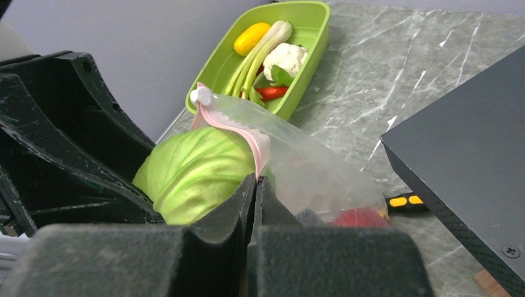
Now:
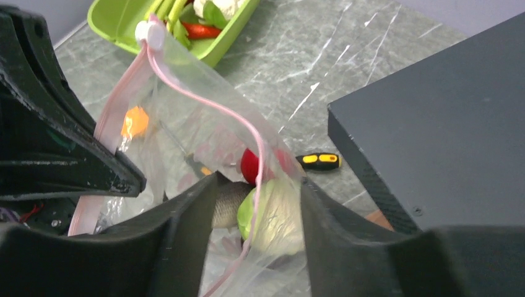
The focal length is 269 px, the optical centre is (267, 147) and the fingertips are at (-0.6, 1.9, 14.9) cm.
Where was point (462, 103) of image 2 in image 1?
out of view
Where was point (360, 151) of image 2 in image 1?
[422, 181]
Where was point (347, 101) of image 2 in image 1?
[401, 129]
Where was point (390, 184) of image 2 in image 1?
[464, 218]
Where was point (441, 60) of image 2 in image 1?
[519, 61]
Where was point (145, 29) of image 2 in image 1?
[196, 93]
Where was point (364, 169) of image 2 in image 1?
[435, 203]
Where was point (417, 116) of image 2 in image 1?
[493, 131]
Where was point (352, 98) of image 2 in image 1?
[407, 124]
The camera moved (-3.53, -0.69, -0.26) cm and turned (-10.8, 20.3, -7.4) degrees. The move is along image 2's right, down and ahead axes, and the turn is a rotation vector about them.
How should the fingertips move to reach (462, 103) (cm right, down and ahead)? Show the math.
In image 1: out of view, so can't triangulate
Depth ≈ 19.0 cm
Right of the camera ≈ 14.0 cm
Down from the camera ≈ -3.1 cm
From the fingertips = (right, down, depth) - fingertips = (14.0, -3.1, 19.0) - (-0.6, 1.9, 14.9) = (14.6, -5.0, 4.1) cm
Between the fingers? no
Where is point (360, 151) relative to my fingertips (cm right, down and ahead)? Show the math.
In image 1: (422, 181)
Lens distortion: small
Without the rotation = (422, 181) rotated by (10.8, -20.3, 7.4) degrees = (310, 140)
Parallax in x = 310 - 360 = -50 px
Pixels from centre = 310 - 267 = 43 px
Depth = (focal length · move right - pixels from centre · move ahead) / parallax = (269 · (-3.53) - 43 · (-0.26)) / (-50) = (-949.57 - (-11.18)) / (-50) = -938.39 / (-50) = 18.8 cm
Right of the camera = (x - centre x) · depth / focal length = (360 - 267) · 18.8 / 269 = 6.5 cm
Down from the camera = (y - centre y) · depth / focal length = (151 - 147) · 18.8 / 269 = 0.3 cm
From the fingertips = (right, down, depth) - fingertips = (6.5, 0.3, 18.8) - (-0.6, 1.9, 14.9) = (7.1, -1.6, 3.9) cm
Between the fingers? no
